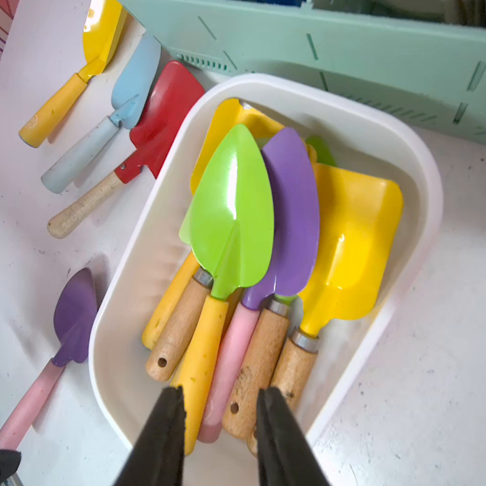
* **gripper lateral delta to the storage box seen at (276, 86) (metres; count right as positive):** 0.029
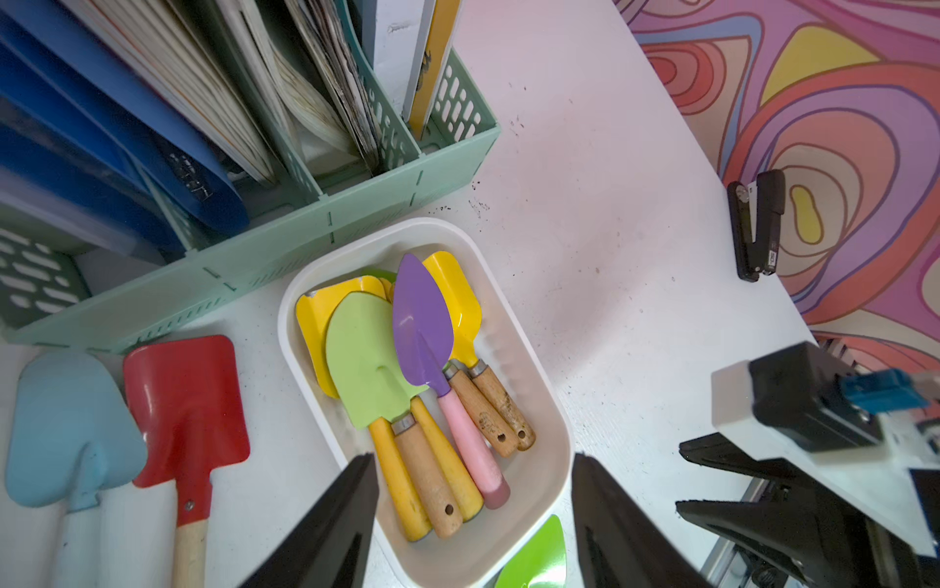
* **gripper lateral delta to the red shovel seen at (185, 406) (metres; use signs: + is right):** -0.206
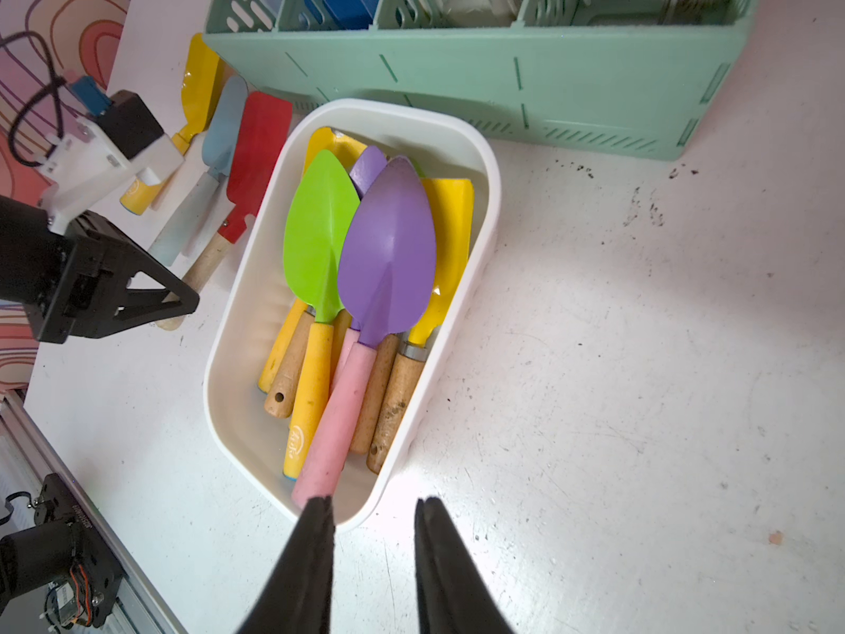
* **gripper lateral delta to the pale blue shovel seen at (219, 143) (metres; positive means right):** -0.175
